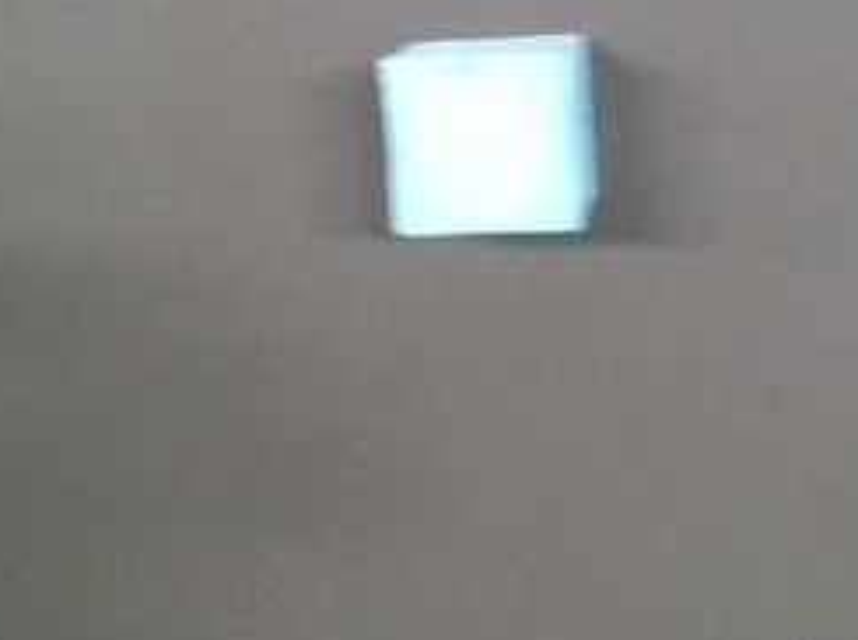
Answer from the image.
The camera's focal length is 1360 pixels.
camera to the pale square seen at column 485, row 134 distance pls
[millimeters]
465 millimeters.

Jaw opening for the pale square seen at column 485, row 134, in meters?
0.07 meters.

